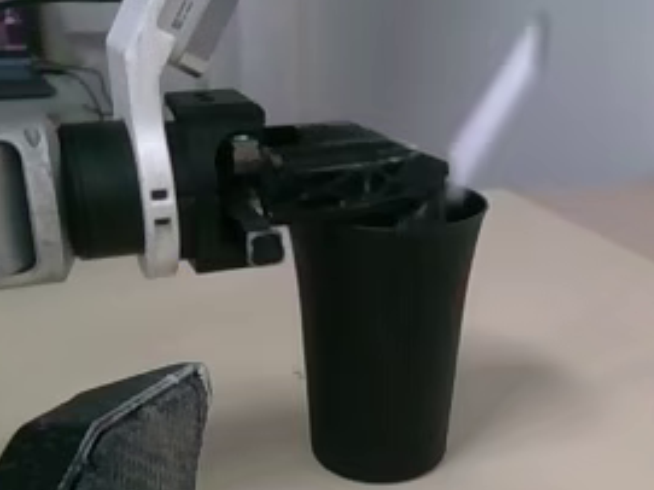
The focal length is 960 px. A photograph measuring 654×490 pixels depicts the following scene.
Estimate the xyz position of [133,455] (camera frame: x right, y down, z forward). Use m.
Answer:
(-0.016, 0.018, 0.080)

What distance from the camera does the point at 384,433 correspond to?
1.242 ft

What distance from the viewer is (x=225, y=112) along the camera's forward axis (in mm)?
337

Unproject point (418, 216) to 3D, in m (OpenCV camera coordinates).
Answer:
(0.035, -0.011, 0.356)

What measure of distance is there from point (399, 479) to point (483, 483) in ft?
0.120

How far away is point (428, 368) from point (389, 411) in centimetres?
2.3

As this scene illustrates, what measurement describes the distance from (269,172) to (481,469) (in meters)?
0.165

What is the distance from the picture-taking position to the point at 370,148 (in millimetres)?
358

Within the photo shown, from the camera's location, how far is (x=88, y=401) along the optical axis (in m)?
0.086

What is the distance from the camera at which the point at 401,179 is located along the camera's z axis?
1.151 ft

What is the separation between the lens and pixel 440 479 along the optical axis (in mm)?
397

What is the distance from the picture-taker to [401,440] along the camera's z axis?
38.2 centimetres

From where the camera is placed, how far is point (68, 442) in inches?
2.96

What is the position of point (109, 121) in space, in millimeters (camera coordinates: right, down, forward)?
(-71, -40, 331)

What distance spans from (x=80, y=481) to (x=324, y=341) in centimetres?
30.2

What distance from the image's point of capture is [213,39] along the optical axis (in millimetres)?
341
